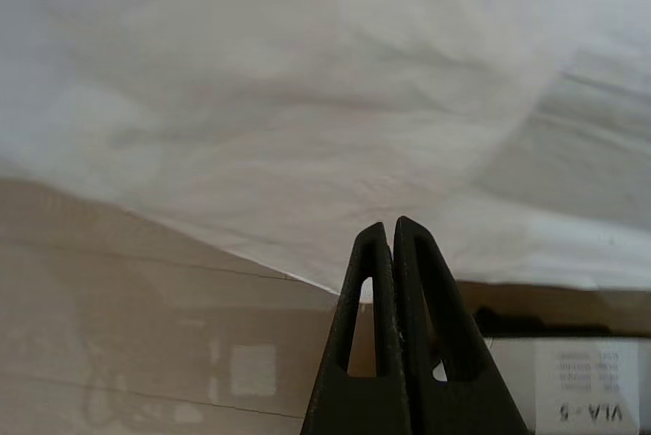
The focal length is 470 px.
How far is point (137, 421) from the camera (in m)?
0.695
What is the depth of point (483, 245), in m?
0.372
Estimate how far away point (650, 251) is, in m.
0.376
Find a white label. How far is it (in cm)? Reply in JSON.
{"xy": [588, 410], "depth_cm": 45.3}
